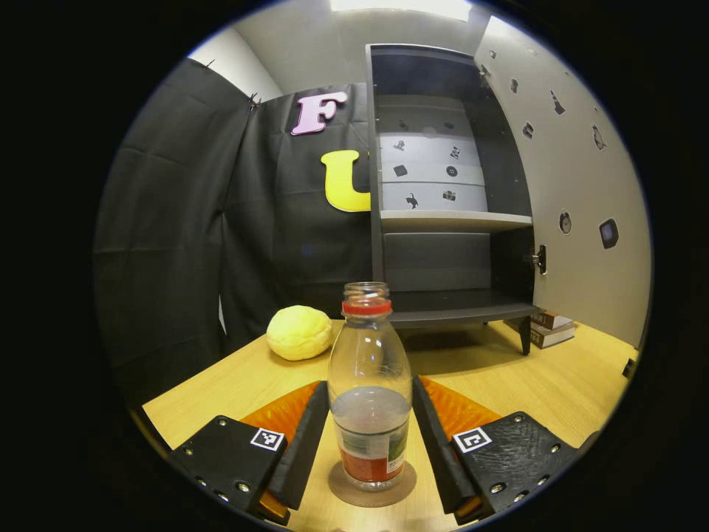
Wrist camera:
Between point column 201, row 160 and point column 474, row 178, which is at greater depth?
point column 201, row 160
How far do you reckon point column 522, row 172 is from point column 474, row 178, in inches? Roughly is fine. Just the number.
10
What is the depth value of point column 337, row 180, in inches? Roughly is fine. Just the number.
35
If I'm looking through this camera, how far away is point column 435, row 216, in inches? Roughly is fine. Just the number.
15
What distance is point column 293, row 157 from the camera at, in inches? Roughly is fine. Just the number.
37
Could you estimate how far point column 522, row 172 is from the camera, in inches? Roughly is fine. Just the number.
15
